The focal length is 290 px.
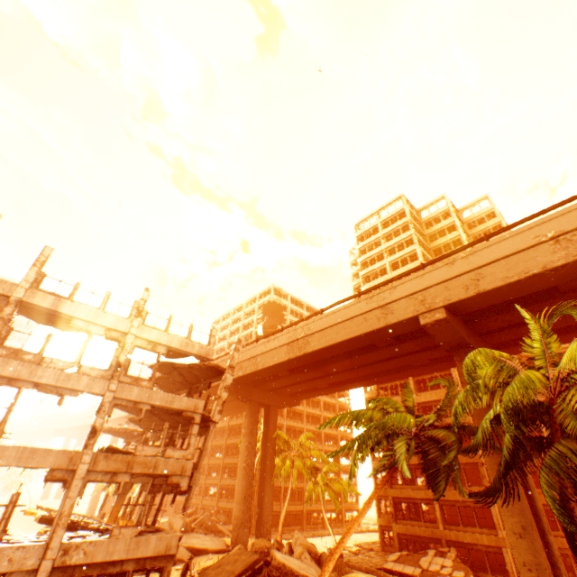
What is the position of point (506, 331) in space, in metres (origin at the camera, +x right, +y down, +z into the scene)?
(15.55, 3.06, 20.61)

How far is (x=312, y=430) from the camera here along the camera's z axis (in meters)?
54.6

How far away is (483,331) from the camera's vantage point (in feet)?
68.0

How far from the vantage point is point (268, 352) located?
29.0 metres

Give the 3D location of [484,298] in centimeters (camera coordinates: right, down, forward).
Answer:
(1172, 62, 1725)

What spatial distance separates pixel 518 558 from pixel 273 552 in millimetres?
12378

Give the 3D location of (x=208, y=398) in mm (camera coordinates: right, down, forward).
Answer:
(-5389, 7398, 19484)

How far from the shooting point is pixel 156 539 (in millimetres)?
12930

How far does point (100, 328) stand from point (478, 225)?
177 feet

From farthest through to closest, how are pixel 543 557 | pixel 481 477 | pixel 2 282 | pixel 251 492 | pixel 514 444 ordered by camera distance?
pixel 251 492, pixel 481 477, pixel 543 557, pixel 2 282, pixel 514 444

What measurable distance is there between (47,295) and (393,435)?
17.3 meters

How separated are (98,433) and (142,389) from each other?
2.54 metres

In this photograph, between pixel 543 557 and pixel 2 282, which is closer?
pixel 2 282

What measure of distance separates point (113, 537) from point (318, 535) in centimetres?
3947

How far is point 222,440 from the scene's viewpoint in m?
53.2

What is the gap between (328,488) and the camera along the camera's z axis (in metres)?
29.2

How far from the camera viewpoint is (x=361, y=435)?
12789 millimetres

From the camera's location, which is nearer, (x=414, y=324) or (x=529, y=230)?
(x=529, y=230)

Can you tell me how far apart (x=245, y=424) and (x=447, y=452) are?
83.6 ft

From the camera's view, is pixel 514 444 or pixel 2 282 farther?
pixel 2 282

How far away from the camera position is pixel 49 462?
11547 mm

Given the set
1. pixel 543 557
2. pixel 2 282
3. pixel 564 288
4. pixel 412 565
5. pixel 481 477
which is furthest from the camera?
pixel 481 477

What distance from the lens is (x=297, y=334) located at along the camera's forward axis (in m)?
26.6
